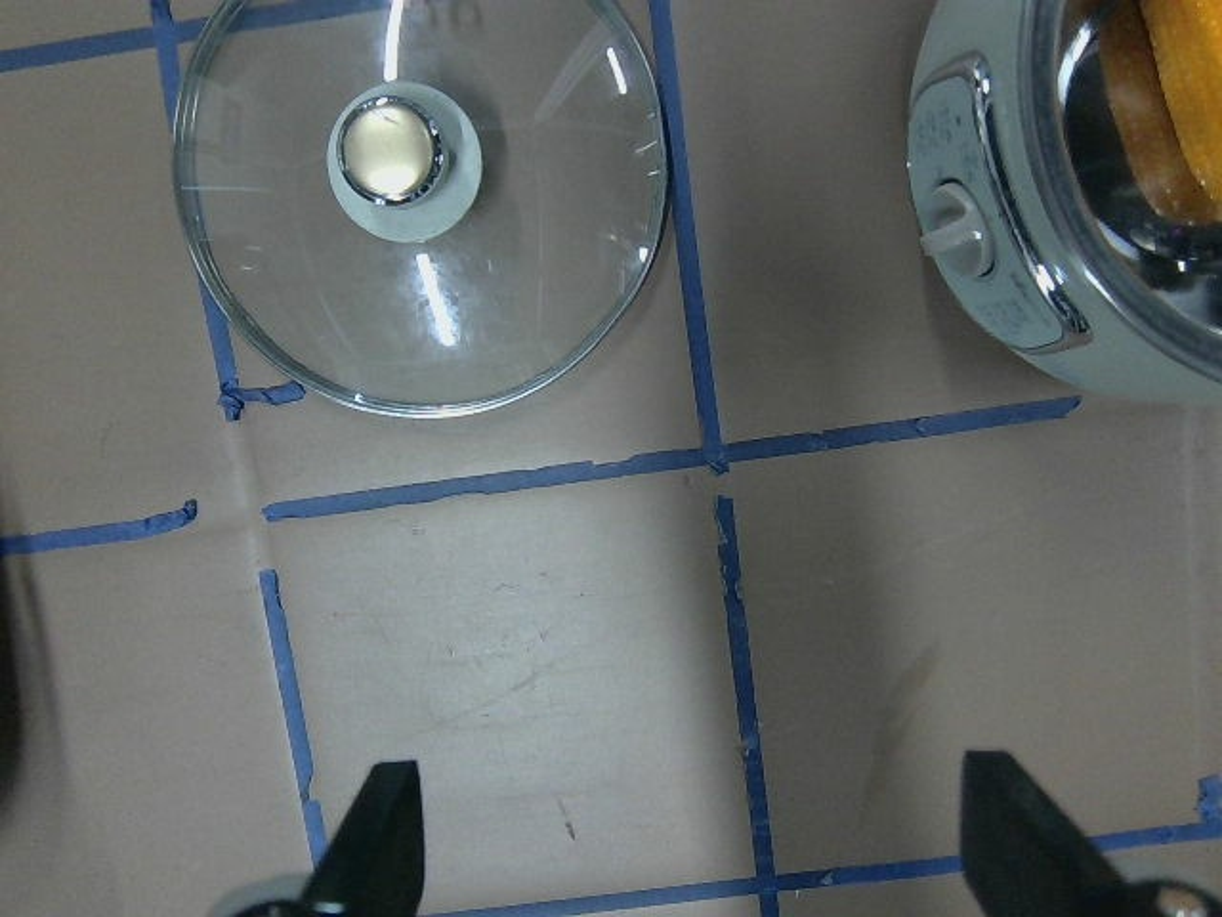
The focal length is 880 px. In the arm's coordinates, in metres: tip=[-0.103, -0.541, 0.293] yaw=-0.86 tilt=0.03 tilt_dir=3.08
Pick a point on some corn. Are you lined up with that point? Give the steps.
Corn: at (1186, 27)
Where the gripper would land: (653, 501)
Error right in the picture ≈ 0.206 m
Error up in the picture ≈ 0.201 m
Picture right, in the arm's axes = (cos(yaw), sin(yaw)) = (cos(-0.86), sin(-0.86)) = (0.652, -0.758)
Picture up, in the arm's axes = (-sin(yaw), cos(yaw)) = (0.758, 0.652)
Move = error right · picture right + error up · picture up = 0.206 · (0.652, -0.758) + 0.201 · (0.758, 0.652) = (0.287, -0.025) m
Target = tip + move = (-0.103, -0.541) + (0.287, -0.025) = (0.184, -0.566) m
Length of the move = √(0.287² + (-0.025)²) = 0.288 m
Lined up (within 0.02 m)? 0.288 ≥ 0.02, so no
